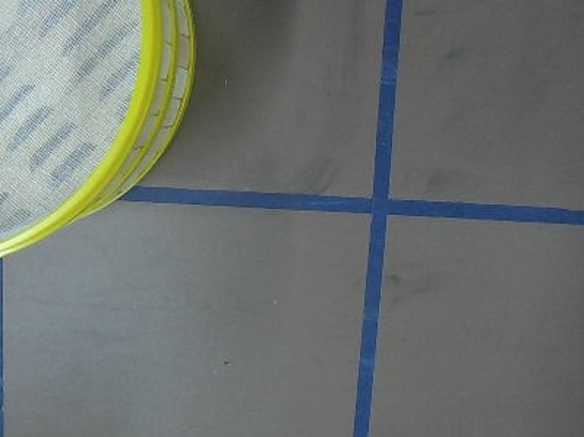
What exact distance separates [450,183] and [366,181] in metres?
0.05

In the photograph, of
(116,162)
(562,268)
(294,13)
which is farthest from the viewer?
(562,268)

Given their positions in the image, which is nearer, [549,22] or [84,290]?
[549,22]

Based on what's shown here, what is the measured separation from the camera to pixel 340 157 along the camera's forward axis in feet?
1.38

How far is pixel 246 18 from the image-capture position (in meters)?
0.41

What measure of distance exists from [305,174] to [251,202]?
0.04 metres

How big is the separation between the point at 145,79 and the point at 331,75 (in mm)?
151

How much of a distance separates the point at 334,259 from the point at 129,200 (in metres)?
0.14

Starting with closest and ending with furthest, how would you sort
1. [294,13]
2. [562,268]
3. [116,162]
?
[116,162], [294,13], [562,268]

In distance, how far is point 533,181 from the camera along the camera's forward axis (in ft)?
1.39

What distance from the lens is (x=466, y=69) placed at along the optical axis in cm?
41.2

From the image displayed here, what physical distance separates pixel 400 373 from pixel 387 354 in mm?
16

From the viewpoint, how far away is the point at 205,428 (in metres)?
0.45

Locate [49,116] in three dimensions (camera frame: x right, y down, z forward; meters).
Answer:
(-0.119, -0.050, 0.331)

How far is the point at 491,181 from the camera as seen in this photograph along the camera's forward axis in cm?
42.3

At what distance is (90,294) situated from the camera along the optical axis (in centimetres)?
43.8

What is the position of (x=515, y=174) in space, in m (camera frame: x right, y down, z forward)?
(0.140, -0.027, 0.423)

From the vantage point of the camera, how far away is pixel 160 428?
453mm

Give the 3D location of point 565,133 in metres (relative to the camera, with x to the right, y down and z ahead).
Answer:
(0.169, -0.053, 0.418)

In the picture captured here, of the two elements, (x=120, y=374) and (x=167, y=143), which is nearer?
(x=167, y=143)

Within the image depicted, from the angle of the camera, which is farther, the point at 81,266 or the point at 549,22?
the point at 81,266

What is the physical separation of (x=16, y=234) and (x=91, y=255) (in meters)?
0.13

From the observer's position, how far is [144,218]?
0.43m
